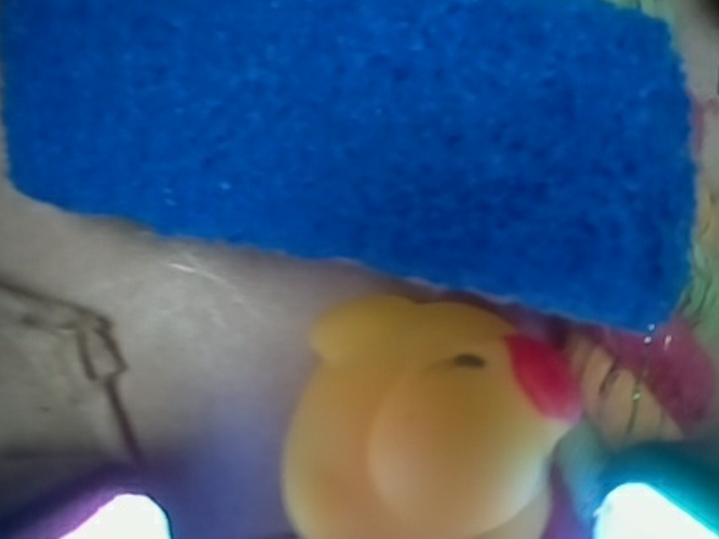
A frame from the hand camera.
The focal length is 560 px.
From the lens, the glossy yellow rubber duck at (412,444) is about 6.7cm away.
The real-world distance between the glossy yellow rubber duck at (412,444) and the spot at pixel (413,357) is approximately 1.1cm.
Taking depth into account, the spot at pixel (274,393) and the spot at pixel (337,536) are 2.0cm apart.
The real-world distance between the spot at pixel (339,395) and the spot at pixel (138,346) is approximately 2.8cm.
The spot at pixel (138,346) lies at roughly 7.5cm from the camera.
In the real scene, the spot at pixel (442,516) and the spot at pixel (179,22) are separated by 6.3cm, point to point.
From where the picture was taken, the spot at pixel (413,357) is about 7.0cm away.
